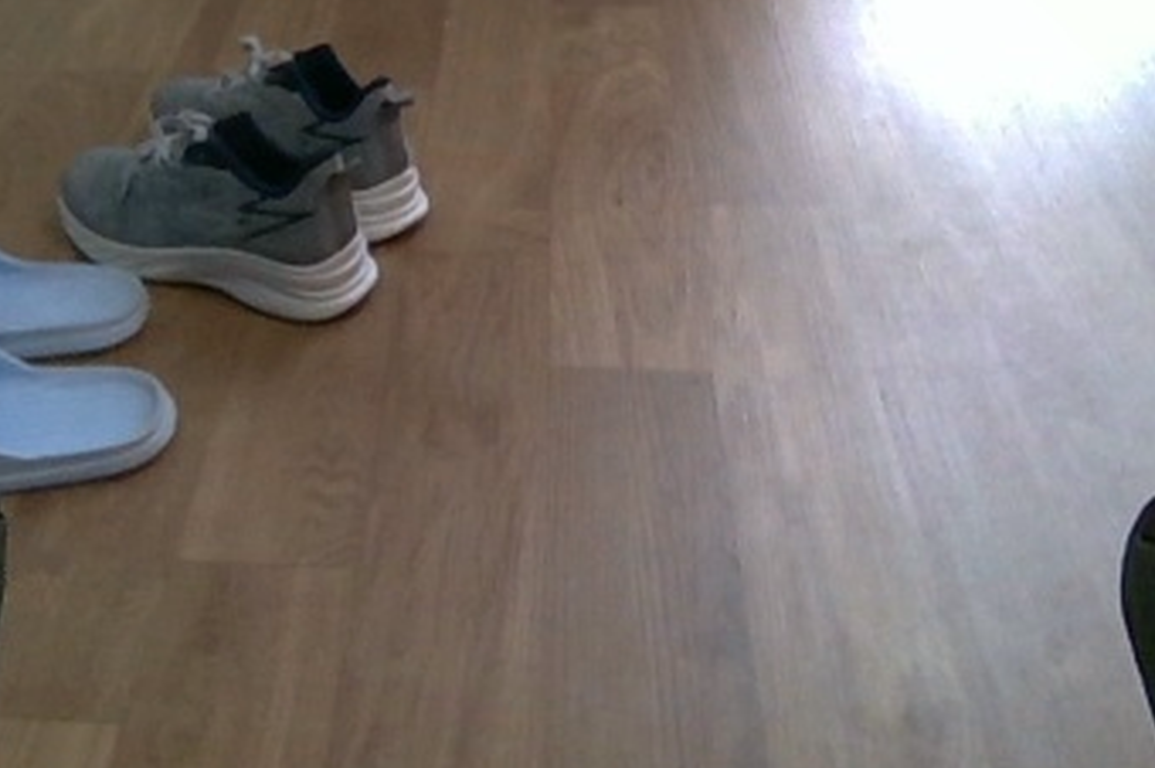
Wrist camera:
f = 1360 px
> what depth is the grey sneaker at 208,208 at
94.5 cm
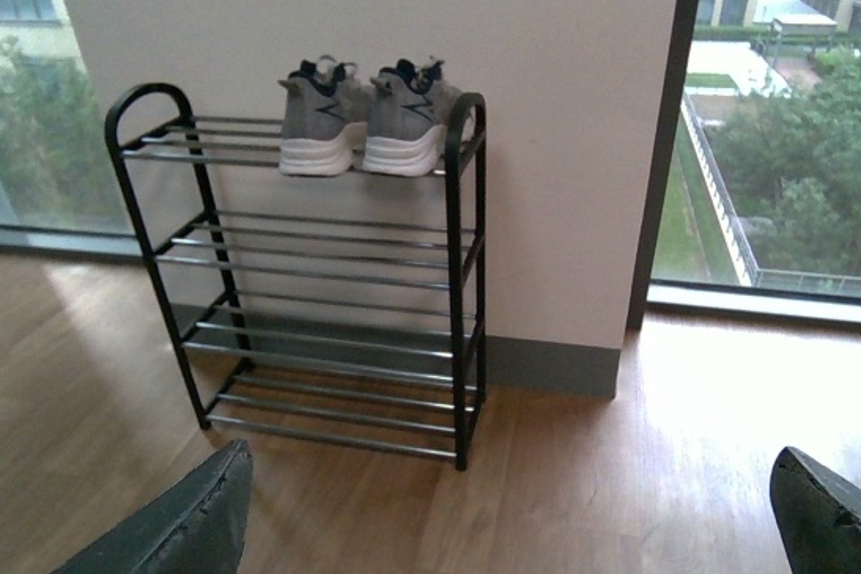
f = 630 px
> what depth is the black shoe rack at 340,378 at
119.7 cm
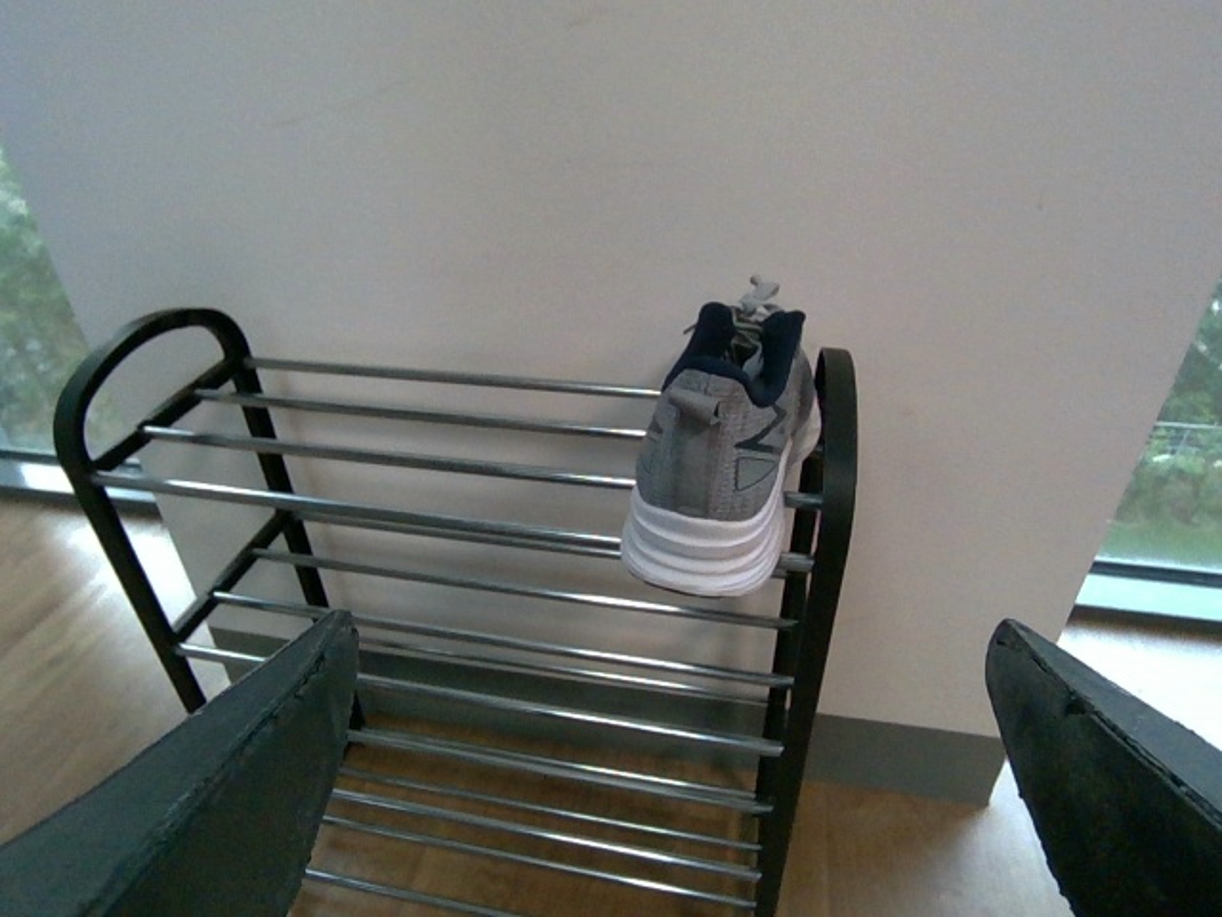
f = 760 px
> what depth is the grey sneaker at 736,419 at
33.5 cm
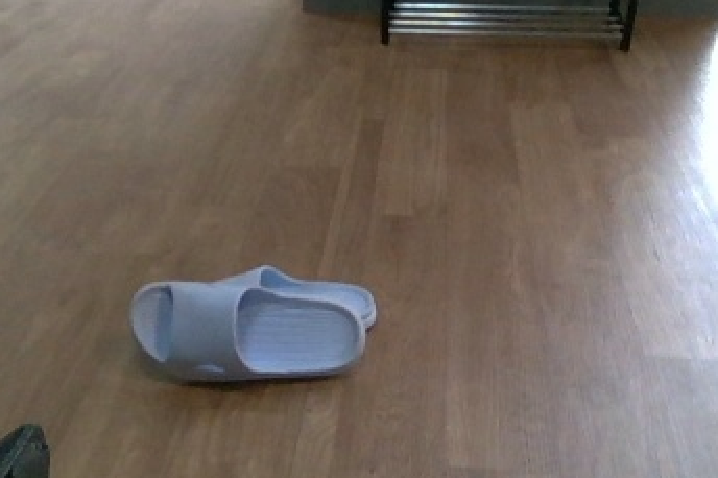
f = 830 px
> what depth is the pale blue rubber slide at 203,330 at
80.0 cm
